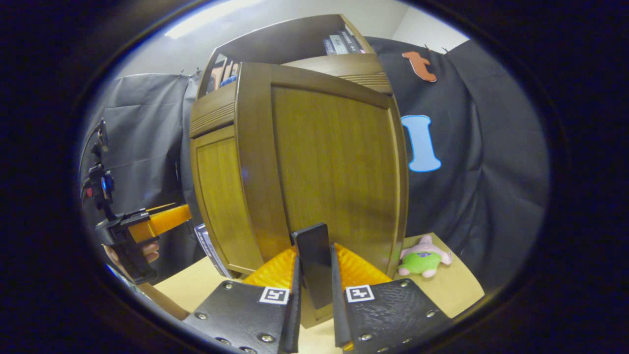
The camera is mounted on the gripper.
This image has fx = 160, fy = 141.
Pixel x=291, y=105 appears at a camera distance of 14.8 cm.
The z-distance from the camera to pixel x=182, y=143 is 63.1 cm.
From the viewpoint of this photo, pixel x=231, y=125 is 33.4 cm away.
In this image, the depth of pixel x=211, y=259 is roughly 46.7 cm.
The camera sees pixel x=303, y=64 at a depth of 27.9 cm.
